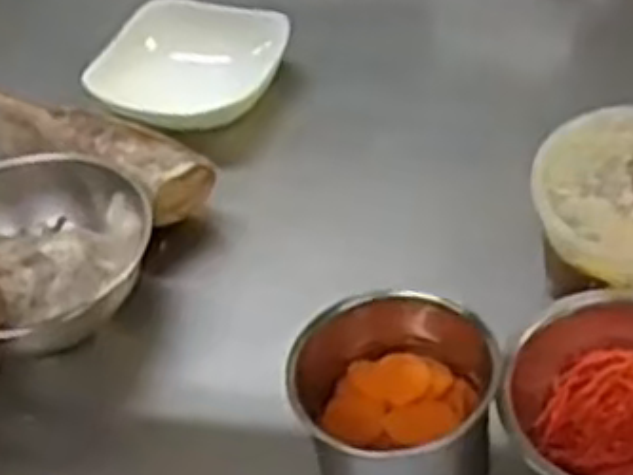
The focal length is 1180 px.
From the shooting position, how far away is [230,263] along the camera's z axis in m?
0.889

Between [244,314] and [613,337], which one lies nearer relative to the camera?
[613,337]

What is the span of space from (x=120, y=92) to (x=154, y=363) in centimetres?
26.4

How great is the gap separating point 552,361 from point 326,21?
71.7 cm

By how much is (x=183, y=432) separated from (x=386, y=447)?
18.7 cm

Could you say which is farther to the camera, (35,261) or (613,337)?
(35,261)

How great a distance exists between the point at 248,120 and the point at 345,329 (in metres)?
0.316

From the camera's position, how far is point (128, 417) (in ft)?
2.644

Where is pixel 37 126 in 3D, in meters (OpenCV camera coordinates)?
(-0.215, -0.086, 0.924)

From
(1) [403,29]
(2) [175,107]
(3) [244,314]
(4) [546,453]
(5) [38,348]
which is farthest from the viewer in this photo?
(1) [403,29]

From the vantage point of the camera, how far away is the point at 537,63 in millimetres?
1387

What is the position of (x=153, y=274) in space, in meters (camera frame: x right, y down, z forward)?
(-0.121, 0.028, 0.881)

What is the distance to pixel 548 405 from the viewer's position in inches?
28.43

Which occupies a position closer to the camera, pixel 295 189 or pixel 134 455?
pixel 134 455

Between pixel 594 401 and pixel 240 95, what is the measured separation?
1.390 ft

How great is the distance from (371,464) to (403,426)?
3.8 cm

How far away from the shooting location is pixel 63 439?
80.4 centimetres

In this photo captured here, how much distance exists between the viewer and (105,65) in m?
1.027

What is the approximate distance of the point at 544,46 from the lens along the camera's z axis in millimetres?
1381

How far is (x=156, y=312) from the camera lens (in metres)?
0.863

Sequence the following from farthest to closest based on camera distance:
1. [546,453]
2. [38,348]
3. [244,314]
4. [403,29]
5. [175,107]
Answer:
[403,29]
[175,107]
[244,314]
[38,348]
[546,453]

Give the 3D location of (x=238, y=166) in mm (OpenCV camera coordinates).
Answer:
(-62, -57, 952)

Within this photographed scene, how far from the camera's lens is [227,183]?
93.2 centimetres
